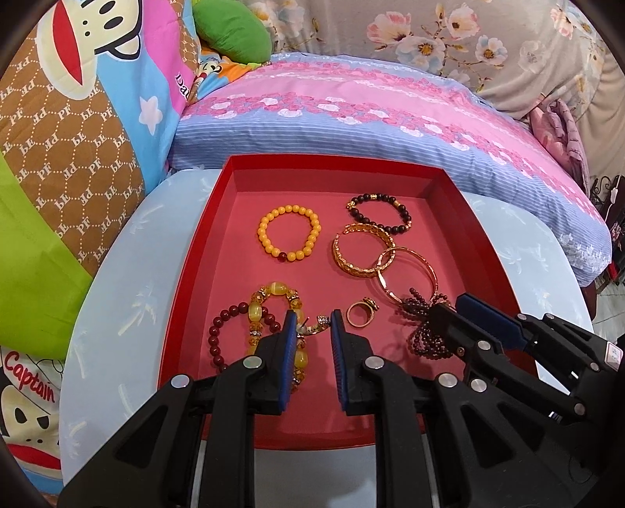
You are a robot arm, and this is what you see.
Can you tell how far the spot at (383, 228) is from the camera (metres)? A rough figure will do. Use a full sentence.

The estimated depth of the spot at (383, 228) from the camera is 0.23 m.

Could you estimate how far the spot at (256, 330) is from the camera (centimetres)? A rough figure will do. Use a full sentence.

The spot at (256, 330) has a depth from the camera of 16 cm.

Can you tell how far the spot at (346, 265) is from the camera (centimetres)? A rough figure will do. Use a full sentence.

The camera sees the spot at (346, 265) at a depth of 19 cm.

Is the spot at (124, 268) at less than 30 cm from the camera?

yes

